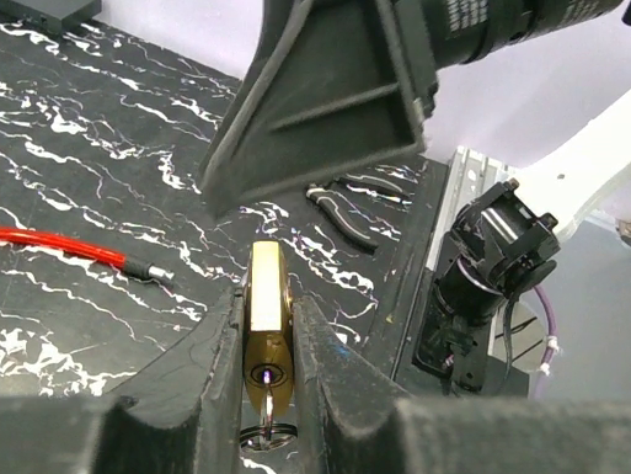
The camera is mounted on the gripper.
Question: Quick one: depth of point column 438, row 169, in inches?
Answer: 29.7 inches

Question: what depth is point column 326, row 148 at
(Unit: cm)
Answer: 18.8 centimeters

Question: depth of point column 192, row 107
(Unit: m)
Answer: 0.700 meters

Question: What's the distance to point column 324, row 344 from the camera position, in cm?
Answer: 10.2 centimeters

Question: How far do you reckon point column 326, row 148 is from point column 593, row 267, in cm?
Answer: 61.6 centimeters

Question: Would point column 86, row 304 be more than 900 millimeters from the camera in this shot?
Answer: nope

